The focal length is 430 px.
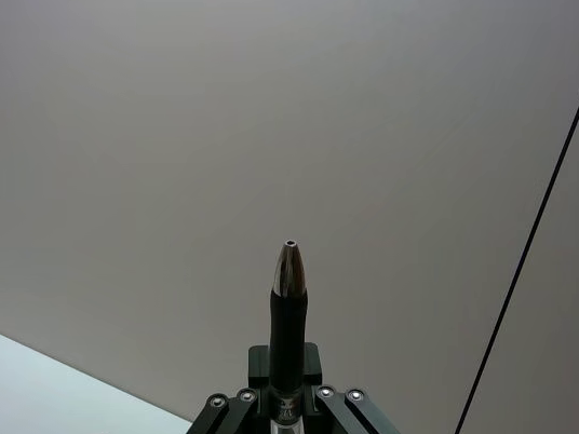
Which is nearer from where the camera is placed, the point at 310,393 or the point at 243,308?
the point at 310,393

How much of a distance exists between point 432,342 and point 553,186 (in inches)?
7.69

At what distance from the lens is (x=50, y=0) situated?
1.680 feet

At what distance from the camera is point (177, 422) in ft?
1.703

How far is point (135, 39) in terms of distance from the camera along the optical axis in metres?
0.500

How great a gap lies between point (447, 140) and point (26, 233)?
53.9 centimetres

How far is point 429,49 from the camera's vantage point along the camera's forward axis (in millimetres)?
435

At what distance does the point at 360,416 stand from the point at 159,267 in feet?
1.476

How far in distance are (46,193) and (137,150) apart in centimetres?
14.4

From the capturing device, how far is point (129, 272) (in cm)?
54.1

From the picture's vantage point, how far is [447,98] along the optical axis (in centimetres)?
43.5

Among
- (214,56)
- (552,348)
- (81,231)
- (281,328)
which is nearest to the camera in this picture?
(281,328)

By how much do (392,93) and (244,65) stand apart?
0.545ft

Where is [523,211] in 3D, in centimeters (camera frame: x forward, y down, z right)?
(42.4, -0.6, 22.9)

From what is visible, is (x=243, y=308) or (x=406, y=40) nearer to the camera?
(x=406, y=40)

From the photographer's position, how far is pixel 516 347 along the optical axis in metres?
0.432

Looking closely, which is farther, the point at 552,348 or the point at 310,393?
the point at 552,348

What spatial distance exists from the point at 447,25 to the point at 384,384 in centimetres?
38.1

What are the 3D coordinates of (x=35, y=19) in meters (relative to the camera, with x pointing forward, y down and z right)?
(0.519, -0.246, -0.317)

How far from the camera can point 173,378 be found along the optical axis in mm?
536

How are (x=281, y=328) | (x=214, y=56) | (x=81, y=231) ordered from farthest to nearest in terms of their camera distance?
1. (x=81, y=231)
2. (x=214, y=56)
3. (x=281, y=328)

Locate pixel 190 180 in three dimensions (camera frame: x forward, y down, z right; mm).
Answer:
(511, -44, -120)

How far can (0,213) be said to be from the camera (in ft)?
1.838
